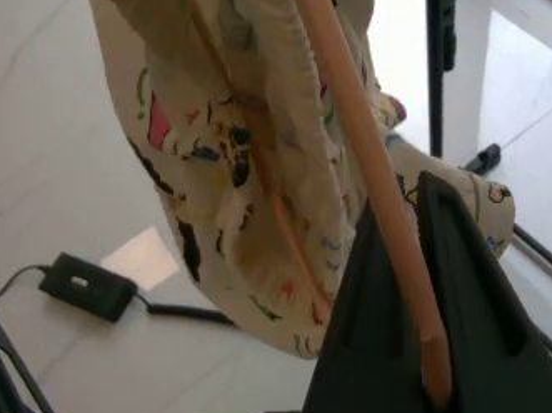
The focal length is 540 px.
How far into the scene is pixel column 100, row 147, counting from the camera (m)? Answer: approximately 1.293 m
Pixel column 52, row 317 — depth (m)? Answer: approximately 1.172 m
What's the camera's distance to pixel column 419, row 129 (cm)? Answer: approximately 109.0 cm
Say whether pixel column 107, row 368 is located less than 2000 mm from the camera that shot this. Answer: yes
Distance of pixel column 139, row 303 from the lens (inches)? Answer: approximately 44.2 in
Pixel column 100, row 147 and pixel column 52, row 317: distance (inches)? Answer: approximately 15.0 in
